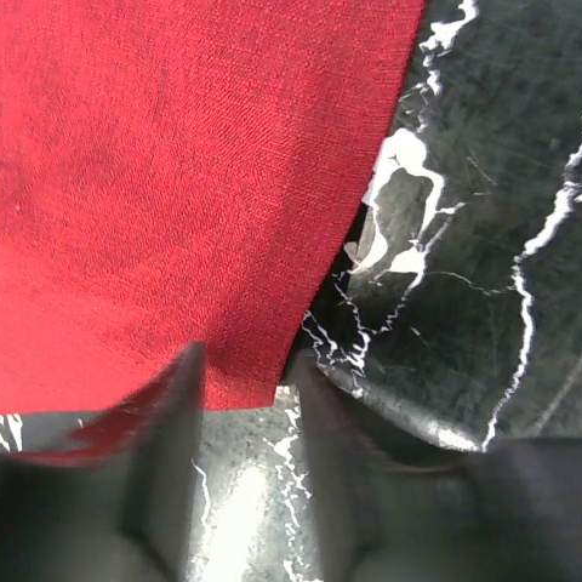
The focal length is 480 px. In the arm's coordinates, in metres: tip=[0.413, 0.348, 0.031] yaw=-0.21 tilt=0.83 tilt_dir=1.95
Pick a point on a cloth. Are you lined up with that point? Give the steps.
Cloth: at (104, 184)
Going straight down, the gripper lands at: (255, 352)
Error right in the image: about -0.059 m
Error up in the image: about 0.054 m
Image right, in the arm's axes = (cos(yaw), sin(yaw)) = (cos(-0.21), sin(-0.21)) = (0.978, -0.208)
Image up, in the arm's axes = (-sin(yaw), cos(yaw)) = (0.208, 0.978)
Move = error right * image right + error up * image up = -0.059 * (0.978, -0.208) + 0.054 * (0.208, 0.978) = (-0.046, 0.065) m
New position = tip + move = (0.413, 0.348) + (-0.046, 0.065) = (0.367, 0.413) m
Length of the move = sqrt((-0.046)^2 + 0.065^2) = 0.080 m
Lined up (within 0.02 m)? 0.080 >= 0.02, so no
